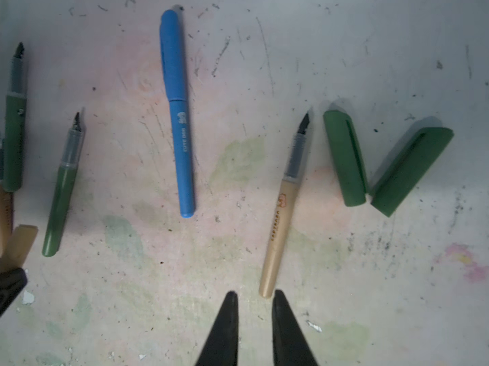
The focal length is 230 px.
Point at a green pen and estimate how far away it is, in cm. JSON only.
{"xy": [68, 166], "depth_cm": 19.2}
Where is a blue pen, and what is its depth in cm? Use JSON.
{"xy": [172, 56], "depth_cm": 16.3}
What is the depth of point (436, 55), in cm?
13.8
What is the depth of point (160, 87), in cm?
18.0
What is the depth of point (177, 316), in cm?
18.7
